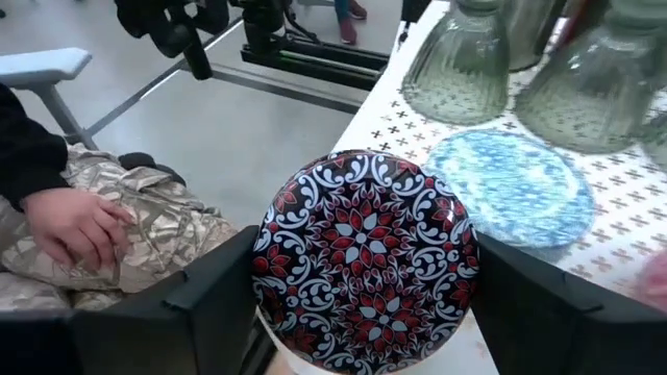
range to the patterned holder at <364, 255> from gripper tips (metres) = 0.021
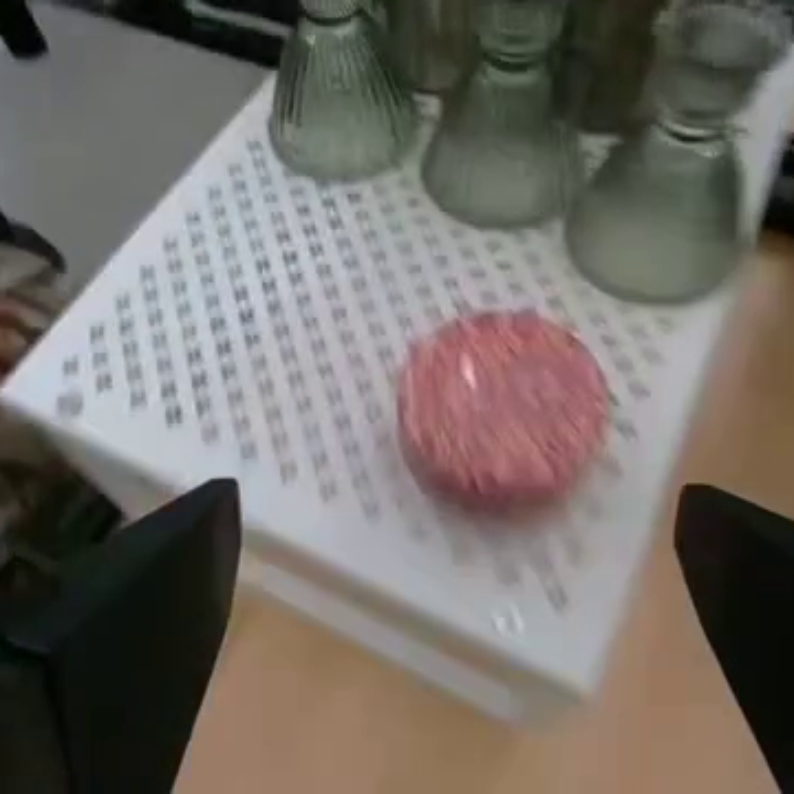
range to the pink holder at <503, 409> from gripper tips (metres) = 0.099
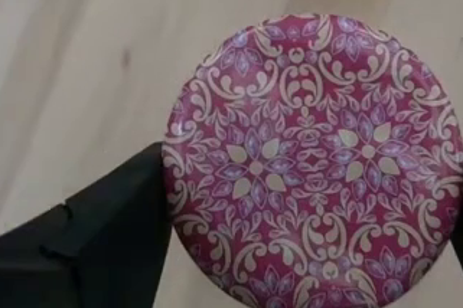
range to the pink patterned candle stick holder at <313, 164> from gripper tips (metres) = 0.017
